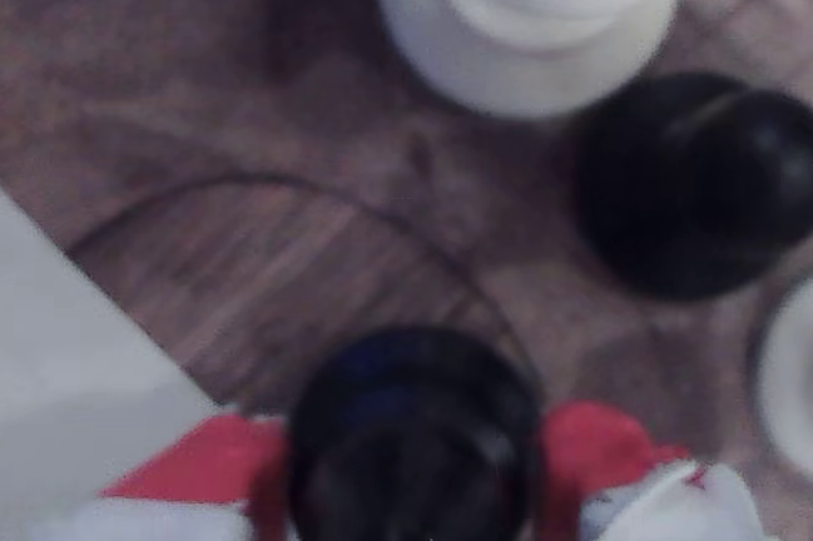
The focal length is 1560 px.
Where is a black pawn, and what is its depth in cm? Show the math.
Pixel: (414, 481)
Edges: (289, 470), (540, 470)
Apparent size = 540 - 289 = 251 px
Actual size ≈ 1.8 cm
Depth = focal length × actual size / apparent size = 1560 × 1.8 / 251 = 11.2 cm
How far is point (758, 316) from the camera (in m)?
0.128
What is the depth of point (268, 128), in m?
0.129
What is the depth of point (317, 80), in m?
0.129
